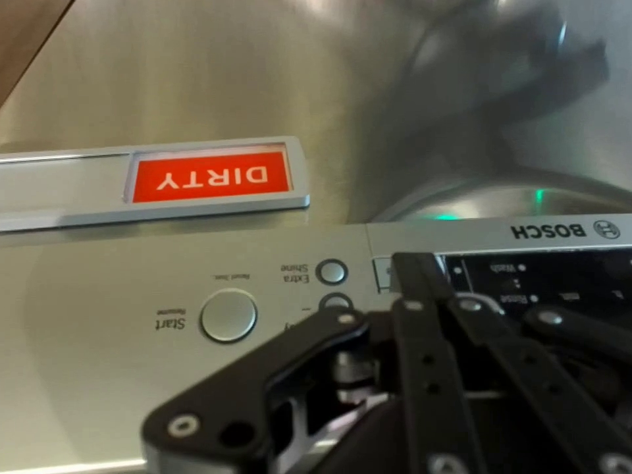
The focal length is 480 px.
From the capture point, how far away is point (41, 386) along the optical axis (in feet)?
0.541

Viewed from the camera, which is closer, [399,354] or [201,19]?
[399,354]

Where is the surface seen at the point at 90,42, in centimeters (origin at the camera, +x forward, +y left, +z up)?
(35.0, 16.2, 14.0)

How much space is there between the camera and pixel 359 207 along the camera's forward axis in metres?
0.238

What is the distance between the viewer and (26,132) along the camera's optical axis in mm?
263

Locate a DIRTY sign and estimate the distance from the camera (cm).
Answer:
[211, 176], 23.8 cm

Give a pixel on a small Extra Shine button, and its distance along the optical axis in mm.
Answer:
(332, 272), 193 mm

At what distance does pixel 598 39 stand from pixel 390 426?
0.459 m

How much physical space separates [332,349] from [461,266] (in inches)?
4.18

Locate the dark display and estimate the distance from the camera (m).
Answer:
(590,289), 0.197 m

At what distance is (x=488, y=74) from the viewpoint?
355 millimetres

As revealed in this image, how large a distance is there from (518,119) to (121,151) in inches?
9.44

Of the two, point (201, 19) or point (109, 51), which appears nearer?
point (109, 51)

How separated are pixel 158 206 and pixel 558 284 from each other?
0.174m

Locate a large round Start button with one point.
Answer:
(229, 317)

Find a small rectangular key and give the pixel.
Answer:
[383,273]

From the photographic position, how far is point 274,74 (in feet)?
1.085

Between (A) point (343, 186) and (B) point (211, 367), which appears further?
(A) point (343, 186)

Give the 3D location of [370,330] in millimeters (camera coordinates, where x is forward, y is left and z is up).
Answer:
(124, -14, -24)

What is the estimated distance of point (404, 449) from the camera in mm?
75

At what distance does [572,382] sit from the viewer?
0.296 ft

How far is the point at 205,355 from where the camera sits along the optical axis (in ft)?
0.561
